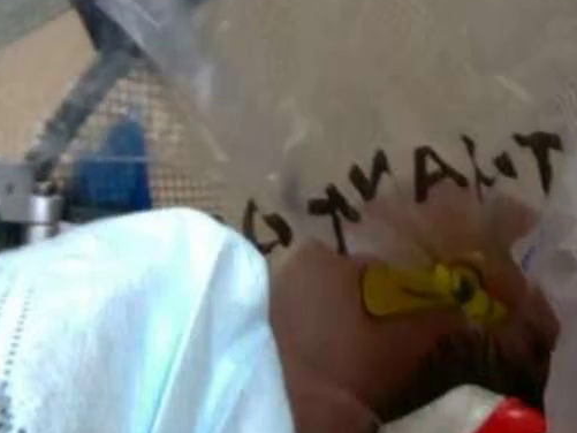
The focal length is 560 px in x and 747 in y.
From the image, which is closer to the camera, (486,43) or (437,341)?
(486,43)

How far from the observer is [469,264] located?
25.1cm

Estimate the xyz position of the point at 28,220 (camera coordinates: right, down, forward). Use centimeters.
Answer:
(-8.2, 0.1, 19.1)

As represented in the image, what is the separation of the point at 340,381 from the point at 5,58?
2.767 feet

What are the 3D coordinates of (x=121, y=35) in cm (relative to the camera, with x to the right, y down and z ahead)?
(-5.4, -4.4, 19.5)

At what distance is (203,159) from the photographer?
22.3 centimetres

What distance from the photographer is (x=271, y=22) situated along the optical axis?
20.3 cm

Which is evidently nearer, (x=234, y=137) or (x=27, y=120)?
(x=234, y=137)

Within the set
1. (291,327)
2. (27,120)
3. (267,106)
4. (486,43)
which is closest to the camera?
(486,43)

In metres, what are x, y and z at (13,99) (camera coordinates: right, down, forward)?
(-0.401, -0.127, 0.893)

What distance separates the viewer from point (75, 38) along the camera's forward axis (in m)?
0.93

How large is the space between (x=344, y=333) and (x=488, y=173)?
0.10 m

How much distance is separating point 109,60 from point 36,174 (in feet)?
0.12

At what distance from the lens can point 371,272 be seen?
0.878 ft

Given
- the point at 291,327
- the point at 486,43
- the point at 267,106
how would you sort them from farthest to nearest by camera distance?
the point at 291,327
the point at 267,106
the point at 486,43

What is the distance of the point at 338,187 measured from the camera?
0.24 m

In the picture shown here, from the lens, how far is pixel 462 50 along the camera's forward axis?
190 millimetres

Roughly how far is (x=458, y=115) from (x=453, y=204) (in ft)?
0.12

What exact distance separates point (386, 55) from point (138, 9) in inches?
3.30

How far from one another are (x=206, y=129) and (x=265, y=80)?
26 mm

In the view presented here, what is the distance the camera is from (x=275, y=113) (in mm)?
221

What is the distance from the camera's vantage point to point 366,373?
30.0 cm
